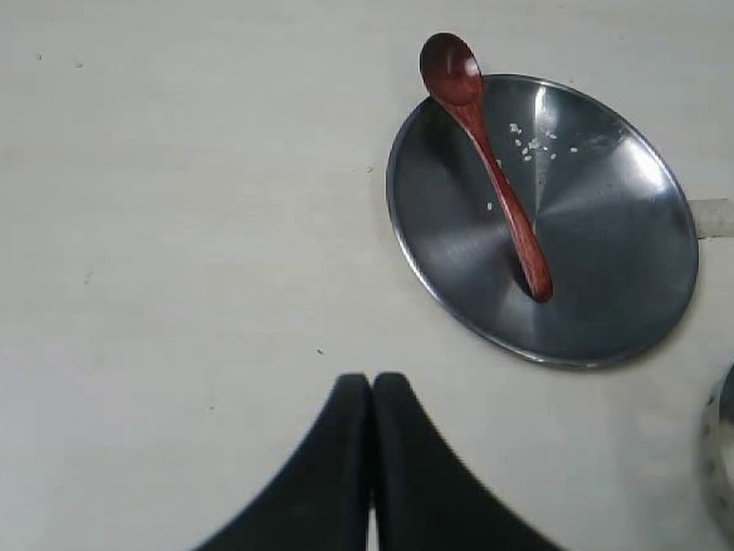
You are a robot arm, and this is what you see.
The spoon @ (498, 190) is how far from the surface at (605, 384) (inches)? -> 4.9 inches
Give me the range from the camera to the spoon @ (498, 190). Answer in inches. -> 14.4 inches
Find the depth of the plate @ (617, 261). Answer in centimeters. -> 38.1 centimeters
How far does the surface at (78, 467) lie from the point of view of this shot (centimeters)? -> 27.5 centimeters
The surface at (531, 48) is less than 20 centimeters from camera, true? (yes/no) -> no
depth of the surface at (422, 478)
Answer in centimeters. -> 8.1 centimeters
